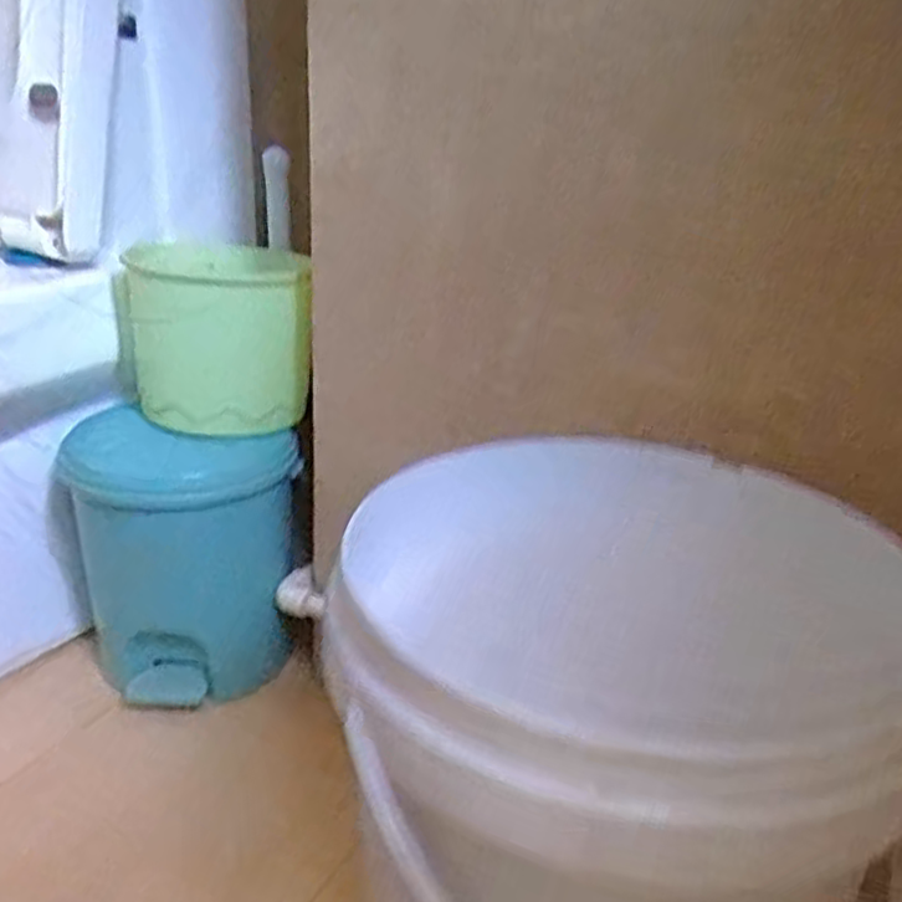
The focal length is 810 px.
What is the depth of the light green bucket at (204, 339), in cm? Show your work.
Opposite edges: (215, 246), (215, 436)
True size: about 17.8 cm
Apparent size = 436 - 246 = 190 px
Depth = focal length * true size / apparent size = 810 * 17.8 / 190 = 75.9 cm
